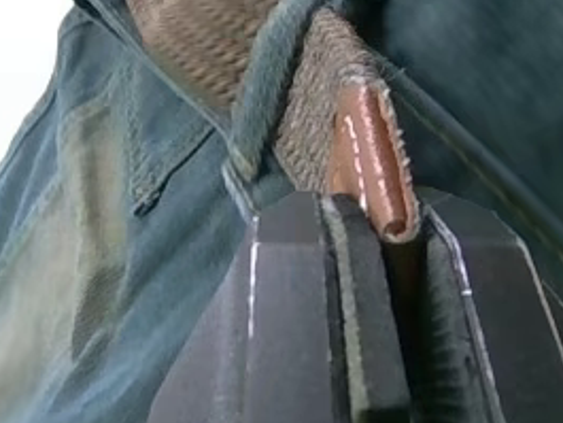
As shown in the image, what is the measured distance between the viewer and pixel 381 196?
8.6 centimetres

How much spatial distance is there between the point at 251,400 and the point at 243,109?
93 millimetres

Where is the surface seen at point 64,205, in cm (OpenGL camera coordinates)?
(-9.7, 0.3, -37.5)

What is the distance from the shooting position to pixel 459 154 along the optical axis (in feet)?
0.464

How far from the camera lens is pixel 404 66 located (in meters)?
0.153

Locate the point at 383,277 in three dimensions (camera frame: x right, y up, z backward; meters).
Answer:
(0.009, -0.006, -0.075)

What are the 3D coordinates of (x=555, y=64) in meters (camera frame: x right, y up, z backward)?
(0.046, 0.025, -0.138)

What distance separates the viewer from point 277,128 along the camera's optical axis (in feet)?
0.472

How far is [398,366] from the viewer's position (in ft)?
0.218

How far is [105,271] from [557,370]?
264 mm

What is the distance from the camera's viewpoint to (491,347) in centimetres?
6.5

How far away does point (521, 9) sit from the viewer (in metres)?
0.145

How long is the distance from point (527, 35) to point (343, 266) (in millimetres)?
84

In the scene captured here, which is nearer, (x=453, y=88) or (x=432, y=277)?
(x=432, y=277)

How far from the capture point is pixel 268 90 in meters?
0.143

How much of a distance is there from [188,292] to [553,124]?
15.2 cm

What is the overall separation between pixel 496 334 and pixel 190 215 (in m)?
0.212

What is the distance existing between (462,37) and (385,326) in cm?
9.2

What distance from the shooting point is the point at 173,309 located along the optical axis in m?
0.266

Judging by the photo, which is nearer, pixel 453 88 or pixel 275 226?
pixel 275 226
